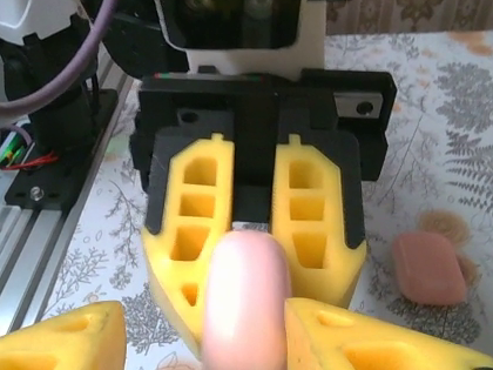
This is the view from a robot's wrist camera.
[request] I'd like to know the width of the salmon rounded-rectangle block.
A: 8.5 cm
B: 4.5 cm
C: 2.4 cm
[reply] B: 4.5 cm
